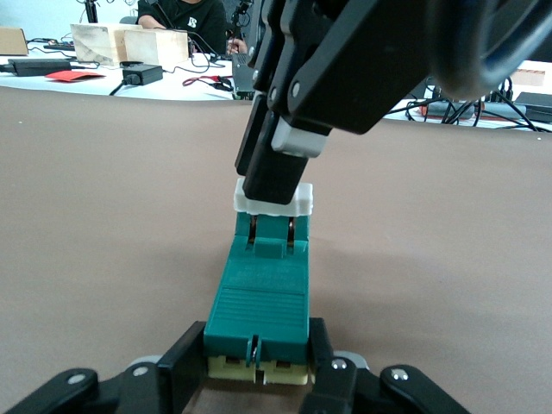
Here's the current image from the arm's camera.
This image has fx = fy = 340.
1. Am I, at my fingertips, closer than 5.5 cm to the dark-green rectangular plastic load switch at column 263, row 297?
yes
